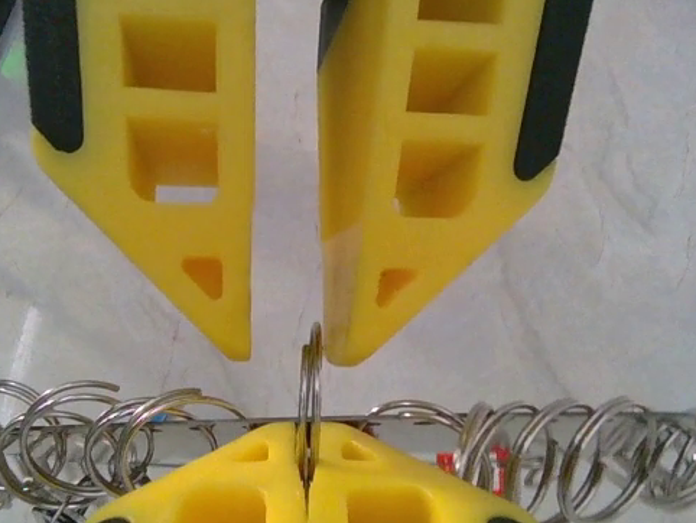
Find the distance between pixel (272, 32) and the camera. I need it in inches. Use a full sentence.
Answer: Measured from the camera, pixel (272, 32) is 17.3 in away.
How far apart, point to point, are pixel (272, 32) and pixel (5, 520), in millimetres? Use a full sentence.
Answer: The actual distance between pixel (272, 32) and pixel (5, 520) is close to 370 mm.
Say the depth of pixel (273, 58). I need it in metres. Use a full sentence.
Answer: From the lens, pixel (273, 58) is about 0.427 m away.
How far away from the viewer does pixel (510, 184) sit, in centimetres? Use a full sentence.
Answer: Pixel (510, 184) appears at a camera distance of 7.6 cm.
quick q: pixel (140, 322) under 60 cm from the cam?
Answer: Yep.
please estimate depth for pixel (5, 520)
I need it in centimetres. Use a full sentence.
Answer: The camera sees pixel (5, 520) at a depth of 25.5 cm.
